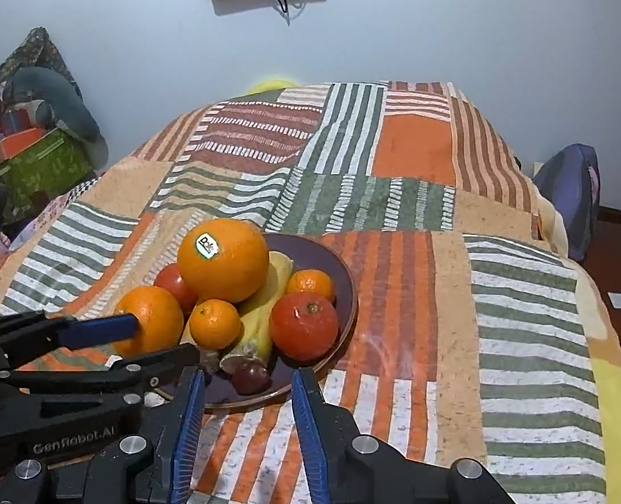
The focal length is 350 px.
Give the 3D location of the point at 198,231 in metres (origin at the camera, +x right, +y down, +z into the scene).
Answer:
(-0.078, -0.015, 0.237)

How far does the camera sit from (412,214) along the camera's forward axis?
1.399 feet

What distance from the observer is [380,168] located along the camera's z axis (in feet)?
1.518

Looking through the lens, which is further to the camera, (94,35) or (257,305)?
(94,35)

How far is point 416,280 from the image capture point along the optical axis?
11.69 inches

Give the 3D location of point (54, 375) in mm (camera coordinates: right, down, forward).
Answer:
(-106, 50, 111)

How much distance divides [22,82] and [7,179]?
18.94 inches

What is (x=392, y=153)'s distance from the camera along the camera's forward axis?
0.483 meters

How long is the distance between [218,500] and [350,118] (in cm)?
55.7

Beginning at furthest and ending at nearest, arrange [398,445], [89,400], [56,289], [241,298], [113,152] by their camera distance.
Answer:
[113,152]
[56,289]
[241,298]
[398,445]
[89,400]

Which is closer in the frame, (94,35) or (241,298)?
(241,298)

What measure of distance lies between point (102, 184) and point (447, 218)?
498 mm

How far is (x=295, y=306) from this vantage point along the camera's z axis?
0.230 meters

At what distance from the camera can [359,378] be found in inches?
9.21

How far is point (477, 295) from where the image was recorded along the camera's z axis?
278 mm

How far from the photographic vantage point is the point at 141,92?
4.265 ft

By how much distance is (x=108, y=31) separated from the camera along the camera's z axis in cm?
110.5

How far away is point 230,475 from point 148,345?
0.354ft

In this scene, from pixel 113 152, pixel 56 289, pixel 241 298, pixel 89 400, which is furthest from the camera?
pixel 113 152

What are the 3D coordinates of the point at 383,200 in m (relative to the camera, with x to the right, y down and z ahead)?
(0.091, -0.064, 0.429)

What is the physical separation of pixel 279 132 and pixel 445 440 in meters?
0.492

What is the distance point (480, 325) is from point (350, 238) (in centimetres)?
16.3
